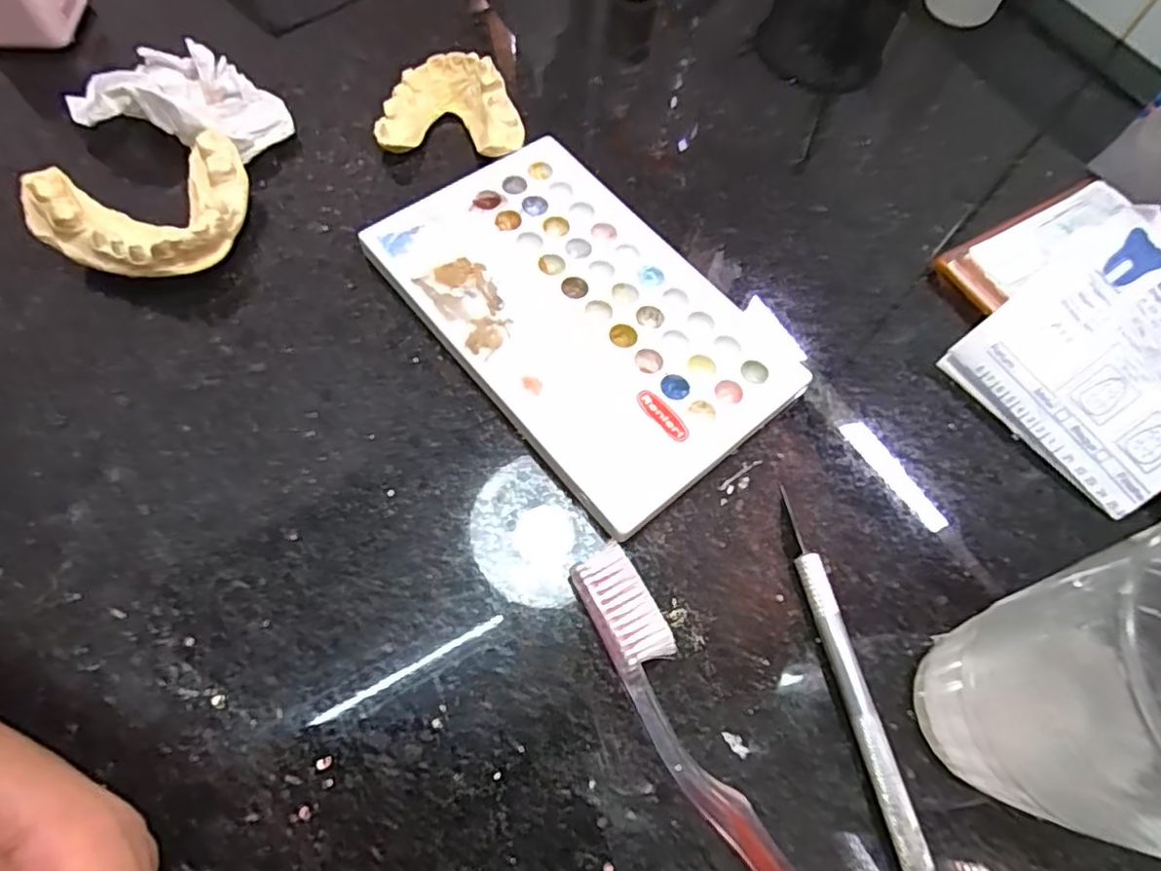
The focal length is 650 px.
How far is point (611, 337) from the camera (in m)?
0.239
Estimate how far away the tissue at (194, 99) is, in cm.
27.3
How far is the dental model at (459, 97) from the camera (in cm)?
28.0
